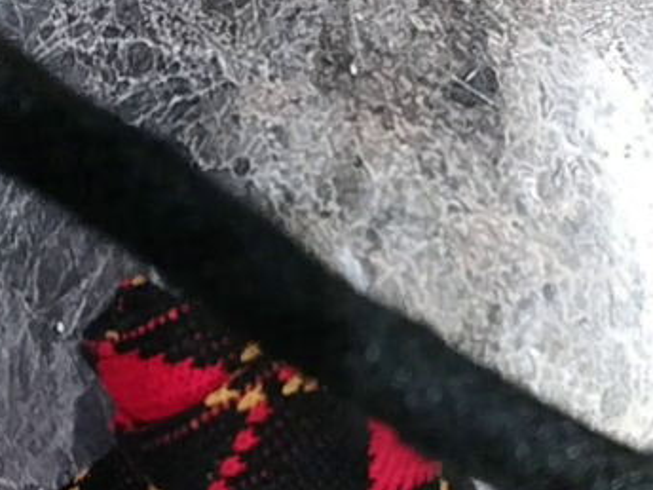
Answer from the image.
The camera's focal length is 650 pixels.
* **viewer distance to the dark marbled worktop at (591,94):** 115 mm.
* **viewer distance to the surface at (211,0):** 126 mm.
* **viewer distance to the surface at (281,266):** 114 mm.
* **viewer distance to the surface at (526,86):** 116 mm.
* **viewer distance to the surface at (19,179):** 123 mm.
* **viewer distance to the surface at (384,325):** 110 mm.
